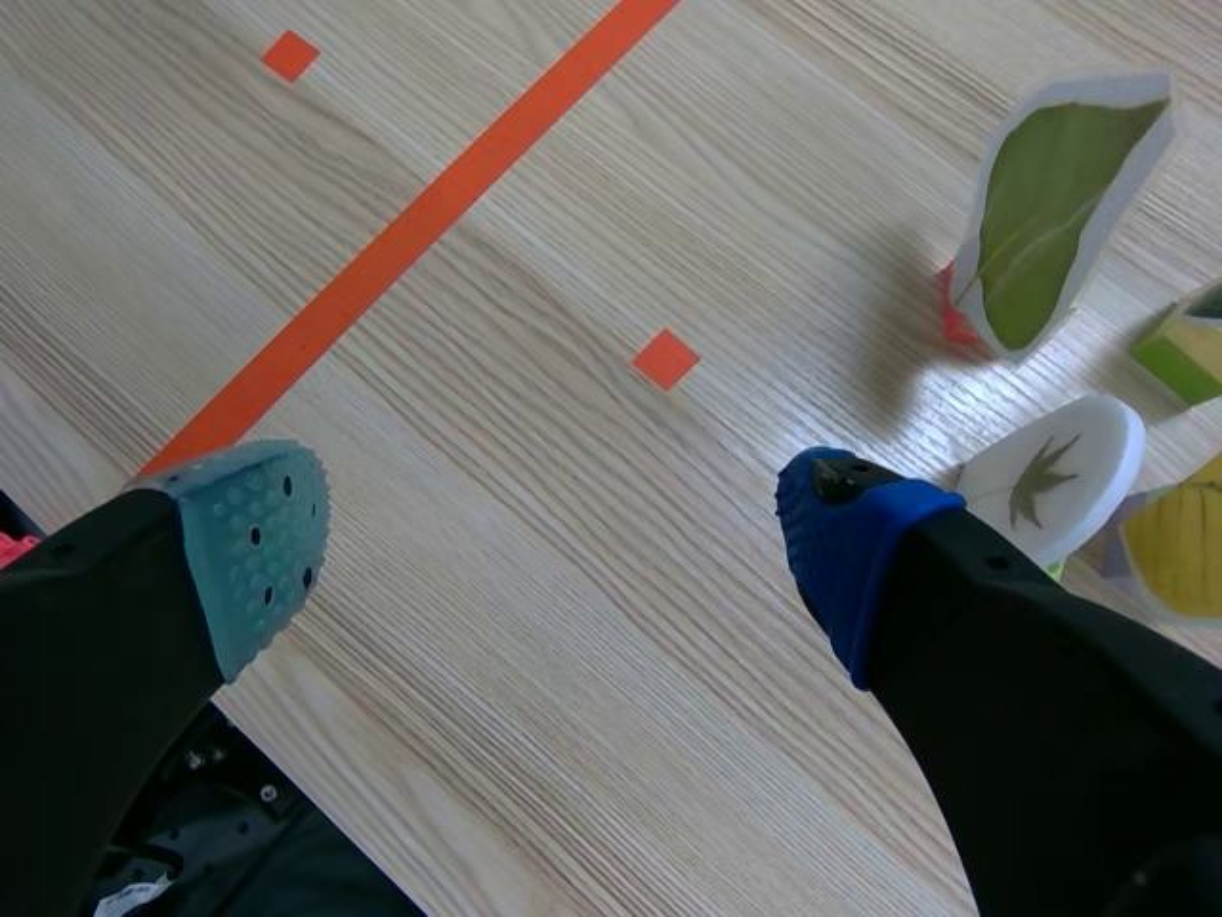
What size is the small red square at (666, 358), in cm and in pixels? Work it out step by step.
Real span ≈ 2.0 cm
Edge pixels: (649, 377), (682, 343)
Span in the image = √((682 - 649)² + (377 - 343)²) = 47 px
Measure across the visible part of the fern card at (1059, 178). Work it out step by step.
Real span ≈ 9.6 cm
Edge pixels: (970, 326), (1122, 74)
Span in the image = √((1122 - 970)² + (326 - 74)²) = 294 px
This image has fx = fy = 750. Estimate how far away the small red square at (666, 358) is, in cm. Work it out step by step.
Distance = focal length · real span / span in the image = 750 · 2.0 / 47 = 31.9 cm
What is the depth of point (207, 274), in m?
0.310
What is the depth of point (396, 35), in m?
0.338
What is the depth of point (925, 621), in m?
0.092
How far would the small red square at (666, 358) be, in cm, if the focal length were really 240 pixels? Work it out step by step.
Distance = focal length · real span / span in the image = 240 · 2.0 / 47 = 10.2 cm
